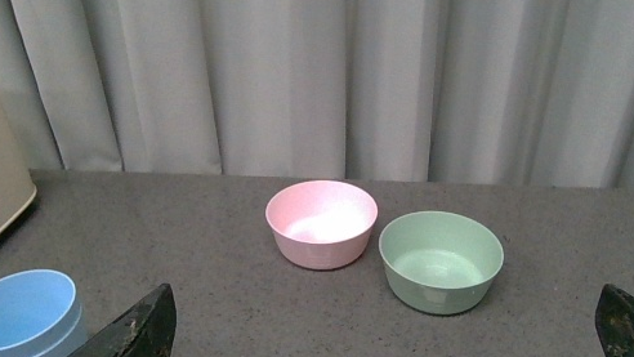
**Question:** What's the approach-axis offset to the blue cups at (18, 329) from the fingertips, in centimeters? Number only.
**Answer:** 20.0

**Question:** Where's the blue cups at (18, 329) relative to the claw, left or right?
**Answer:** left

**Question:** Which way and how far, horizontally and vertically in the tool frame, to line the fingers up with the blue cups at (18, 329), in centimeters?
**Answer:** 24.6 left, 21.8 down

